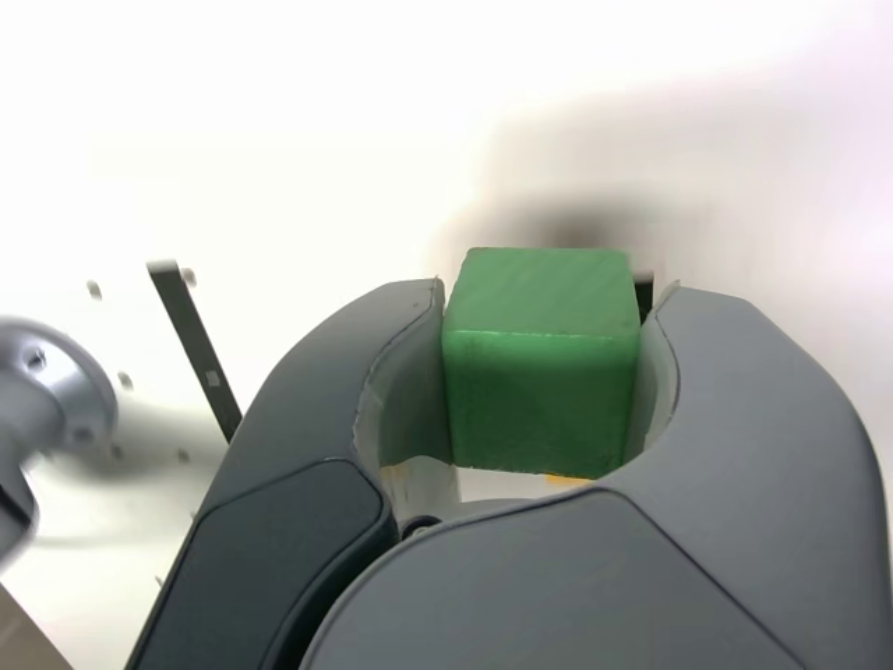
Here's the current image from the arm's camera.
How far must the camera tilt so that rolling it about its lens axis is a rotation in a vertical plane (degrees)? approx. 60 degrees
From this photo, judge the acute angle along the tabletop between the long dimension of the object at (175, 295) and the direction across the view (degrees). approx. 81 degrees
